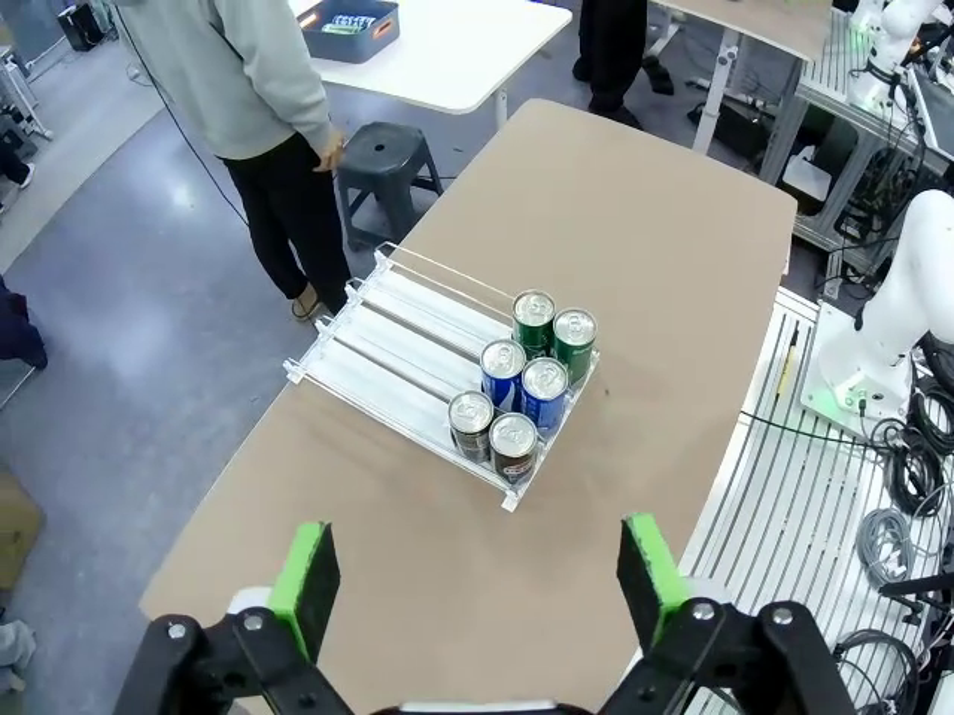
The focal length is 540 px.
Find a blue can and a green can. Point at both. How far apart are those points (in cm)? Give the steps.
Blue can: pixel (501, 358), depth ~ 60.2 cm
Green can: pixel (574, 326), depth ~ 61.5 cm
Difference across the image ~ 9.3 cm
Depth difference = 61.5 - 60.2 = 1.3 cm
Distance = sqrt(difference across the image**2 + depth difference**2) = sqrt(9.3**2 + 1.3**2) = 9.4 cm
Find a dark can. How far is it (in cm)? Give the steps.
Pixel: (512, 431)
Edges: (491, 448), (537, 448)
Size in pixels = 537 - 491 = 46 px
True size ~ 5.0 cm
Distance from the camera = focal length * true size / size in pixels = 540 * 5.0 / 46 = 58.7 cm
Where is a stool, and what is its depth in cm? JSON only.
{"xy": [385, 157], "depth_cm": 166.7}
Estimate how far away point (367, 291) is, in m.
0.820
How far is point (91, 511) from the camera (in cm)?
154.5
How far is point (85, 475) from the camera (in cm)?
161.4
